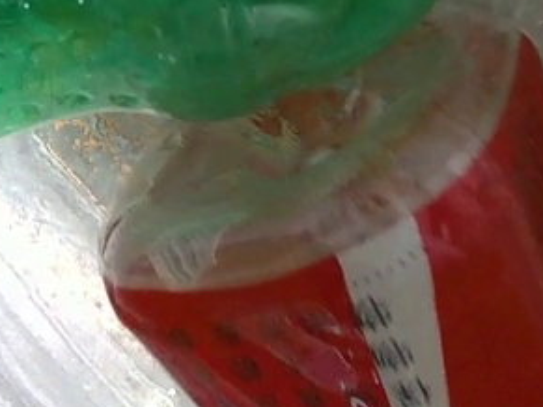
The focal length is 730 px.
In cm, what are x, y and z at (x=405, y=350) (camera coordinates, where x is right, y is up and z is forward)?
(1.4, -1.5, 7.5)

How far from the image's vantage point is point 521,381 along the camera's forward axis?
0.267ft

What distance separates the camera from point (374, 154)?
73mm

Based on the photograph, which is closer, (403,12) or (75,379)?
(403,12)

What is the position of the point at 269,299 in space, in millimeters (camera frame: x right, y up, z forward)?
(0, -10, 77)

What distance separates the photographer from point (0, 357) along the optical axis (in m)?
0.151

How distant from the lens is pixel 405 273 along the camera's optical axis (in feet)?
0.234

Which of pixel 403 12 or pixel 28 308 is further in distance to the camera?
pixel 28 308

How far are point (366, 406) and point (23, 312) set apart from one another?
8.9 centimetres

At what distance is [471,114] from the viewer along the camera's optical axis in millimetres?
75

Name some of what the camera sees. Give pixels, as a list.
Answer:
- red-labelled clear plastic bottle (394, 350)

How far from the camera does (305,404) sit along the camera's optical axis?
84 mm

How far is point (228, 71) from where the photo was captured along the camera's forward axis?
7.9 centimetres

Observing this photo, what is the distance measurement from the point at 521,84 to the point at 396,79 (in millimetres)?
19

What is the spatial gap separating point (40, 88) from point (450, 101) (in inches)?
1.73

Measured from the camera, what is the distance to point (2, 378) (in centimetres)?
15.3
